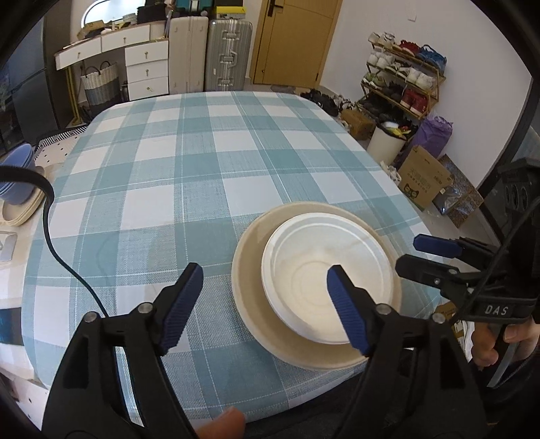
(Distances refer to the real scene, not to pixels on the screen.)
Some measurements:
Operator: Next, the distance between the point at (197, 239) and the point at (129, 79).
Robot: Approximately 1987 millimetres.
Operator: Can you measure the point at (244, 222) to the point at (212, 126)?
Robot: That's roughly 302 millimetres.
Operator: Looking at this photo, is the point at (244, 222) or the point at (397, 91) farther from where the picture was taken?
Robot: It's the point at (397, 91).
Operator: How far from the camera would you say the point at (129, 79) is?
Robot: Somewhere near 1306 millimetres.
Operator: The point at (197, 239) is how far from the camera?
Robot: Somewhere near 274 millimetres.
